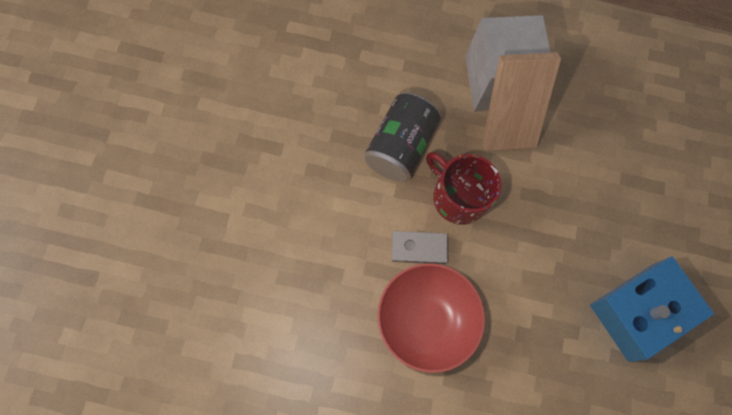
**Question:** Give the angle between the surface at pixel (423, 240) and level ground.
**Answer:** around 0 deg

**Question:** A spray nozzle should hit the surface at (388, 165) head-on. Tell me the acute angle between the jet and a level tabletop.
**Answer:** around 1 deg

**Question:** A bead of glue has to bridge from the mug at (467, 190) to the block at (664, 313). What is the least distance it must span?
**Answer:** around 8 in

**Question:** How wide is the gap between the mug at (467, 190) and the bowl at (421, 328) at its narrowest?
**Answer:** around 3 in

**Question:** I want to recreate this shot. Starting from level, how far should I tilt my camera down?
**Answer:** around 73 deg

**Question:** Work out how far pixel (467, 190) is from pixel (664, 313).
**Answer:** around 12 in

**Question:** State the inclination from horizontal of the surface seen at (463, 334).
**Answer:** around 46 deg

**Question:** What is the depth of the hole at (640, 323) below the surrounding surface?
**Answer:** around 1 in

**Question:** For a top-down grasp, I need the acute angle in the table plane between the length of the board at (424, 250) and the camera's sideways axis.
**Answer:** around 2 deg

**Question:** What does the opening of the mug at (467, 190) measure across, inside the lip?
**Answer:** around 3 in

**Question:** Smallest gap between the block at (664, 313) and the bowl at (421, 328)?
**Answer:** around 6 in

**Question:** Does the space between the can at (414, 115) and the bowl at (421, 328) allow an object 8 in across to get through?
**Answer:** no

